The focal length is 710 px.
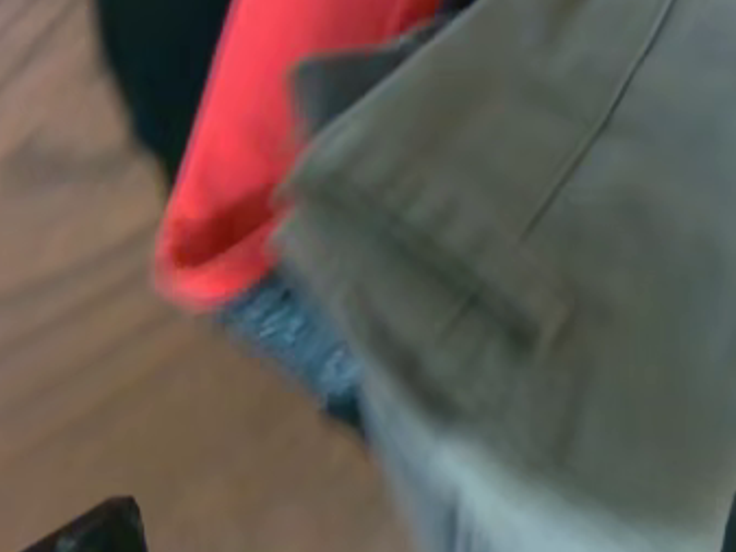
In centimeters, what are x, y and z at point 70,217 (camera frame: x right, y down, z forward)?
(-10.0, -2.0, 24.9)

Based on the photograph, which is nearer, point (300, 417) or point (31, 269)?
point (300, 417)

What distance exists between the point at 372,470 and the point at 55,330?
0.386ft

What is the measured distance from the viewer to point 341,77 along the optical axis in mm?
151

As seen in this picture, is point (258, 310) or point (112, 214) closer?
point (258, 310)

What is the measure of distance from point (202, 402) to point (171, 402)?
1.1 centimetres

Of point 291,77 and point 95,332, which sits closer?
point 291,77

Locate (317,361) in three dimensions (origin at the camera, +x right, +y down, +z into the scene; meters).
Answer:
(-0.012, 0.021, 0.174)

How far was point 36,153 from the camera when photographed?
254 mm

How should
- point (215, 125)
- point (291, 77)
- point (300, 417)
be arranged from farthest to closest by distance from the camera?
point (300, 417), point (215, 125), point (291, 77)

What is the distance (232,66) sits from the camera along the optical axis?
7.28 inches

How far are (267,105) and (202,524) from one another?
135 millimetres

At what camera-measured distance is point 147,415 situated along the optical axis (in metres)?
0.237

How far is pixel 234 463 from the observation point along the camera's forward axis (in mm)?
229

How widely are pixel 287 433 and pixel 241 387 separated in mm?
21

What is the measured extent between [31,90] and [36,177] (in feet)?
0.102

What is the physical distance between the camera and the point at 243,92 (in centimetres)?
18.2

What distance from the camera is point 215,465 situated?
9.07 inches

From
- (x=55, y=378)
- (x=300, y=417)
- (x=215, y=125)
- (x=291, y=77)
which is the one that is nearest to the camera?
(x=291, y=77)

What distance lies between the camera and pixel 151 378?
0.238m

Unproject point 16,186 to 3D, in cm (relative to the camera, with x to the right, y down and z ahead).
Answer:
(-12.0, -3.1, 25.5)

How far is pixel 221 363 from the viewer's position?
233 mm

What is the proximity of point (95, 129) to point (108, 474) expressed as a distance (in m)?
0.116
